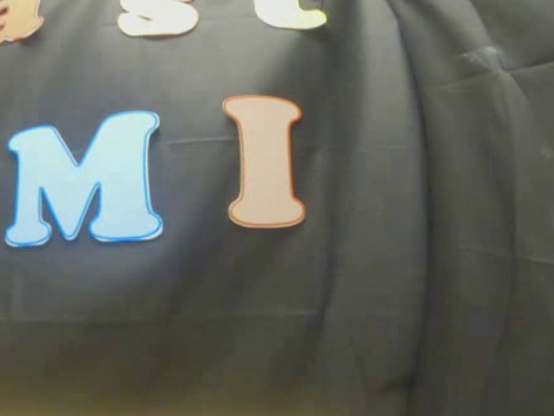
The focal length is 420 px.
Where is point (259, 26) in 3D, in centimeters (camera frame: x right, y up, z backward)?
(-0.1, 52.8, -95.5)

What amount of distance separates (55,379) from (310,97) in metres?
0.90

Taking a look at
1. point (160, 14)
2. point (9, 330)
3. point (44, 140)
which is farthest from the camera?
point (160, 14)

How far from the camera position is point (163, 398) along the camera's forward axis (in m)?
0.72

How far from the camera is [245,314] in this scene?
790 millimetres

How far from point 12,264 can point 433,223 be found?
92.0cm

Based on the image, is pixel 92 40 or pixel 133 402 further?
pixel 92 40

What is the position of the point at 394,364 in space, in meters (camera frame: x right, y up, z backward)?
(0.278, -0.357, -0.820)

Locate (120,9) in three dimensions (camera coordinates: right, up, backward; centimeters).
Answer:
(-33.4, 62.3, -91.9)

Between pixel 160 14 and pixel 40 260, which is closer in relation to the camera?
pixel 40 260

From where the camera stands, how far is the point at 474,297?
740 millimetres

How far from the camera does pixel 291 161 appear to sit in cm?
87.5

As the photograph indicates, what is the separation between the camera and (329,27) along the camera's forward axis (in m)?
0.98

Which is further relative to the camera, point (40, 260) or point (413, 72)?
point (413, 72)

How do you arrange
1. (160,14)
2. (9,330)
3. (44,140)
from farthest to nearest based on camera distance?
(160,14) > (44,140) > (9,330)

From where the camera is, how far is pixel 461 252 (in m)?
0.79

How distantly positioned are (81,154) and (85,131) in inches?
2.52

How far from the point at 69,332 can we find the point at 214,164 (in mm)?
498

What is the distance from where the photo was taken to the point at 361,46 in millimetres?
977

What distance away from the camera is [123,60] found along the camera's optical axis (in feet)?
2.89

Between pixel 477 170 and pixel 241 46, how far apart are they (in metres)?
0.60

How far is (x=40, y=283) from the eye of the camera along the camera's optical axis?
73.0 cm

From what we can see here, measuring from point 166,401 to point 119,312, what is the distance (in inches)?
9.17
